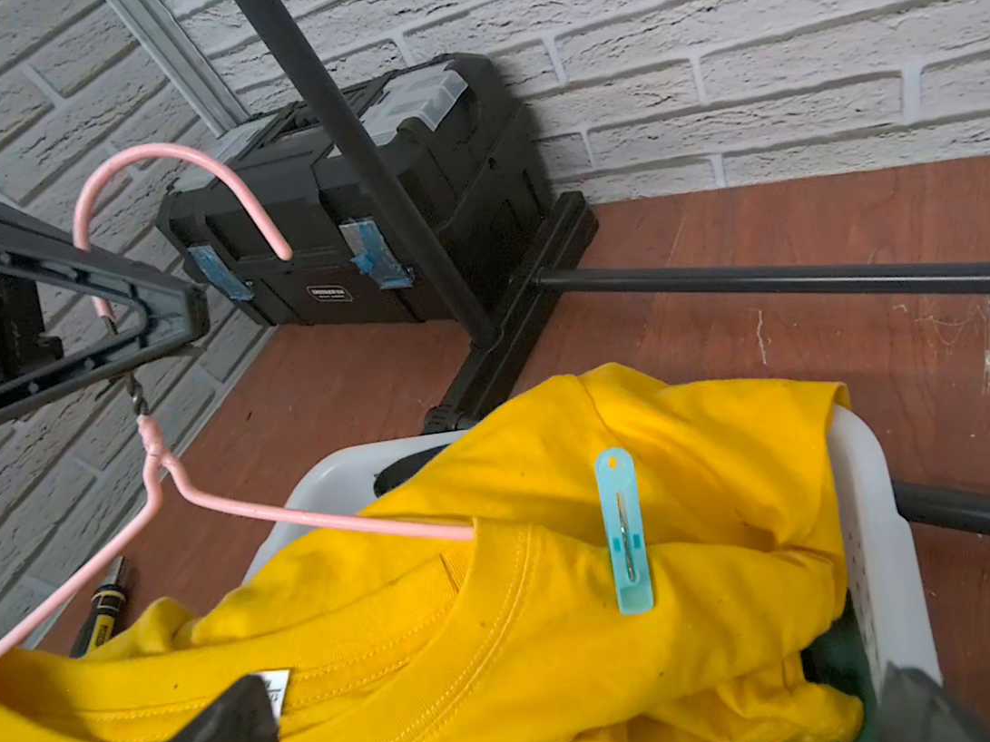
Side of the teal clothespin the gripper is on (as seen in the image): left
Vertical direction of the teal clothespin from the yellow t-shirt at column 519, row 715 in the frame: up
On the horizontal axis of the image, the gripper is positioned relative to the yellow t-shirt at column 519, row 715 on the right.
